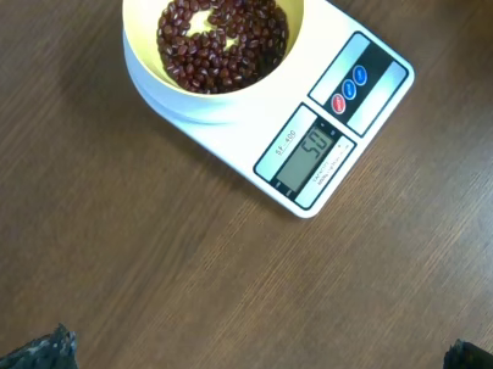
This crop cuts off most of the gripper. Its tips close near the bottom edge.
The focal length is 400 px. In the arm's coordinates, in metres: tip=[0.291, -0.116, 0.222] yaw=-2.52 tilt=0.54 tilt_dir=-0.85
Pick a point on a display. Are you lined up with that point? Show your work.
Display: pixel (311, 150)
Where the gripper would land: (280, 283)
Error right in the picture ≈ 0.024 m
Error up in the picture ≈ 0.105 m
Picture right, in the arm's axes = (cos(yaw), sin(yaw)) = (cos(-2.52), sin(-2.52)) = (-0.813, -0.582)
Picture up, in the arm's axes = (-sin(yaw), cos(yaw)) = (0.582, -0.813)
Move = error right · picture right + error up · picture up = 0.024 · (-0.813, -0.582) + 0.105 · (0.582, -0.813) = (0.042, -0.099) m
New position = tip + move = (0.291, -0.116) + (0.042, -0.099) = (0.333, -0.215) m
Length of the move = √(0.042² + (-0.099)²) = 0.108 m
Lined up (within 0.02 m)? 0.108 ≥ 0.02, so no
